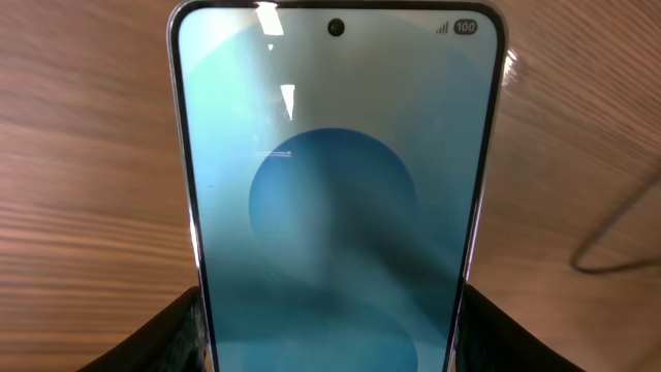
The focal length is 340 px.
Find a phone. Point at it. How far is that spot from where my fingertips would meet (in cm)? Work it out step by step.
Where the fingertips would meet: at (328, 305), depth: about 9.5 cm
Phone: at (336, 92), depth: about 7.4 cm
Ahead = object depth - fingertip depth = 7.4 - 9.5 = -2.1 cm
Right of the fingertips: about 0.2 cm
Down from the fingertips: about -5.4 cm
Straight-line distance = sqrt(ahead^2 + right^2 + down^2) = sqrt((-2.1)^2 + 0.2^2 + (-5.4)^2) = 5.8 cm
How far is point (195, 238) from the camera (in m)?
0.08
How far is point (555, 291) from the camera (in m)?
0.34
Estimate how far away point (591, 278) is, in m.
0.34
